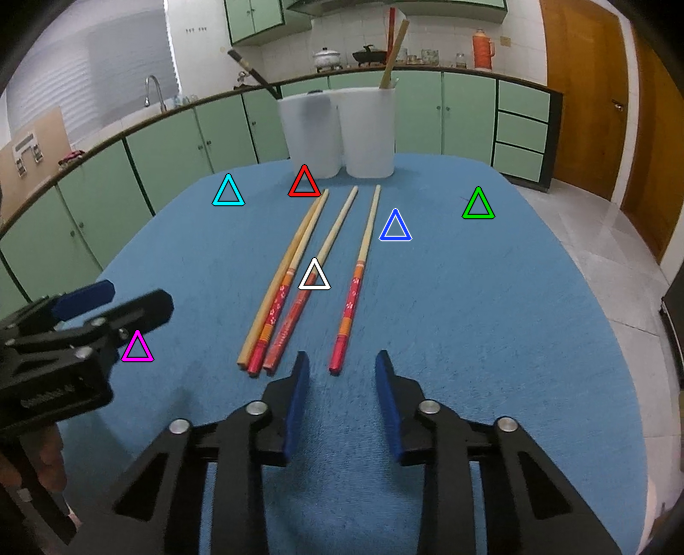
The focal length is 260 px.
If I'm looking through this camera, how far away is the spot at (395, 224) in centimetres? Roughly 23.3cm from the viewpoint.
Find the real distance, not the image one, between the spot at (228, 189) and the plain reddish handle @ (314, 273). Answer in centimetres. It's about 29.2cm.
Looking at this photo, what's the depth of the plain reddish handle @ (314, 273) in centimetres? I'd say 18.8cm.
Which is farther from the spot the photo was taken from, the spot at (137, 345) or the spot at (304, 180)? I'd go with the spot at (304, 180).
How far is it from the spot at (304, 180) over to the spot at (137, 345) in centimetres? About 29.5cm, straight-line.
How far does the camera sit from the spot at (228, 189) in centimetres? Around 37.4cm.
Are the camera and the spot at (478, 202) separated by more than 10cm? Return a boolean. true
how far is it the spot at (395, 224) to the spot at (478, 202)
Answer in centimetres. approx 11.4cm
